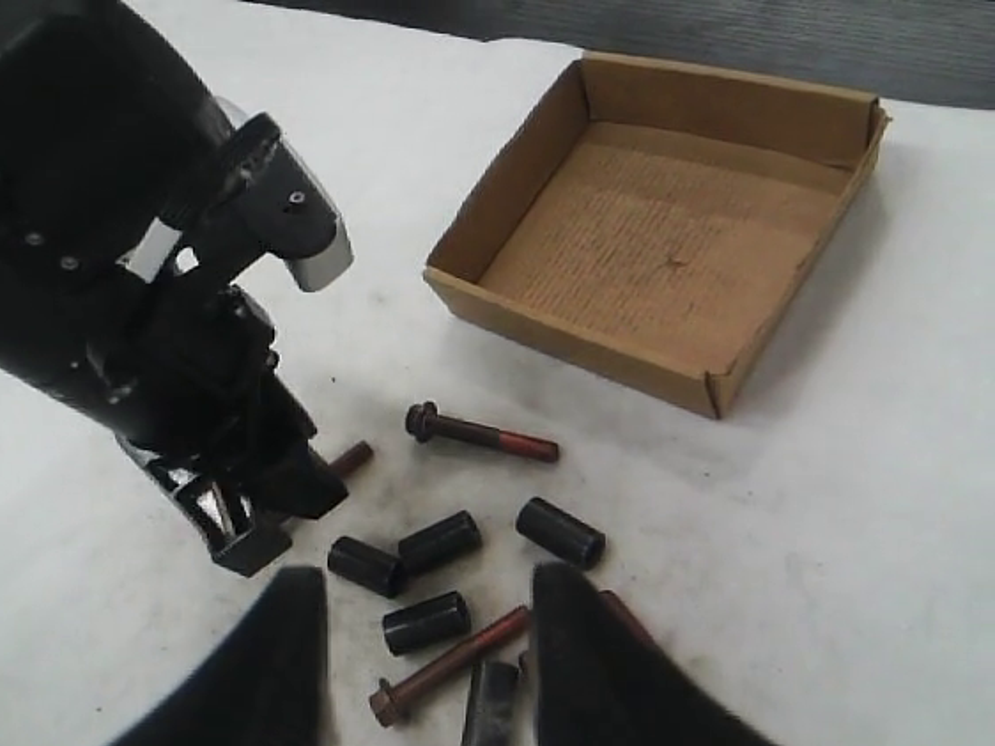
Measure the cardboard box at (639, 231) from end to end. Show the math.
Real size: about 15.7 cm
Endpoints: (563, 359), (735, 74)
Size in pixels = sqrt((735 - 563)^2 + (359 - 74)^2) = 333 px
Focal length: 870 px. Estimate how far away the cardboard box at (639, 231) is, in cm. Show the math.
Distance = focal length * real size / size in pixels = 870 * 15.7 / 333 = 41.0 cm
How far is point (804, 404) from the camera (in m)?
0.363
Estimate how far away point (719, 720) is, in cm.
8.0
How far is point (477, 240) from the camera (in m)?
0.449
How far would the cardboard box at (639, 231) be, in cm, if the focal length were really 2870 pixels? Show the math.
Distance = focal length * real size / size in pixels = 2870 * 15.7 / 333 = 135.3 cm
